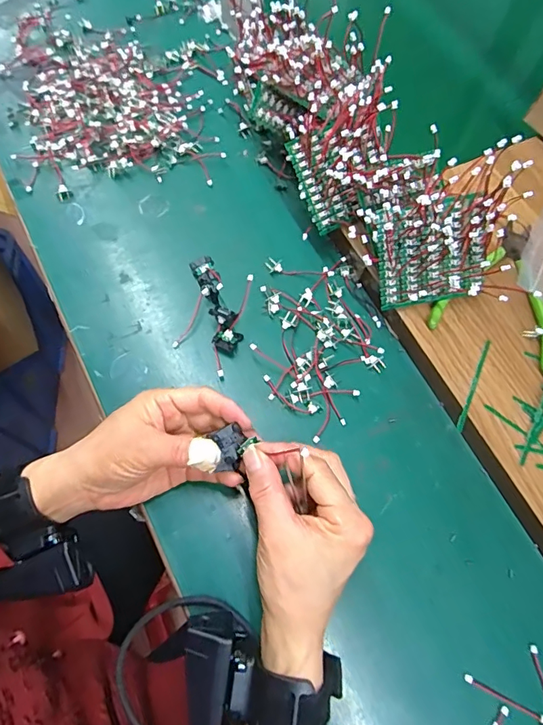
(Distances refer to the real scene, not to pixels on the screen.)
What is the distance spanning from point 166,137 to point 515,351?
15.70 inches

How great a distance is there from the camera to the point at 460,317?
1.289ft

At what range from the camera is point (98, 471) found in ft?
0.992

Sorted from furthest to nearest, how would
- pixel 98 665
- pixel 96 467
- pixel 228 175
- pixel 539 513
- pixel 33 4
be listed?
pixel 33 4 → pixel 228 175 → pixel 98 665 → pixel 539 513 → pixel 96 467

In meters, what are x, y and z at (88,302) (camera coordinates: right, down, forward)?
(-0.164, -0.054, 0.408)

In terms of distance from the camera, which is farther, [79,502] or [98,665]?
[98,665]

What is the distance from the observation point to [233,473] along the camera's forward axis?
1.035 feet

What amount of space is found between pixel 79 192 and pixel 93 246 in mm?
71

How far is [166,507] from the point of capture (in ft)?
1.141

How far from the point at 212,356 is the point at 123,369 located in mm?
75

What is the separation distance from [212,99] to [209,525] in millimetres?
442

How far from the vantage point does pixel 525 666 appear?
12.57 inches

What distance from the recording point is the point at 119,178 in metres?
0.463

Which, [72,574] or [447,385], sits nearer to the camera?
[72,574]

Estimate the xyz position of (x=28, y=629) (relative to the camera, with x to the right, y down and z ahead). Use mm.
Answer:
(-215, 237, 404)

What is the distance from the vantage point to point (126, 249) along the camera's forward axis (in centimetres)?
43.3

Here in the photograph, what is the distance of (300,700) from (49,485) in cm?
20.5

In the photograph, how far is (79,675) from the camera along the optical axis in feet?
1.249

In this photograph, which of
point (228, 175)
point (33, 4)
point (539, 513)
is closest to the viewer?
point (539, 513)

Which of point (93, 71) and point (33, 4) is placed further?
point (33, 4)

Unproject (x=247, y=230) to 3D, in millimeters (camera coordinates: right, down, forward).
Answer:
(-23, -129, 445)

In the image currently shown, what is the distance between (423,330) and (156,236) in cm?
26.4

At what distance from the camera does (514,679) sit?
316 millimetres
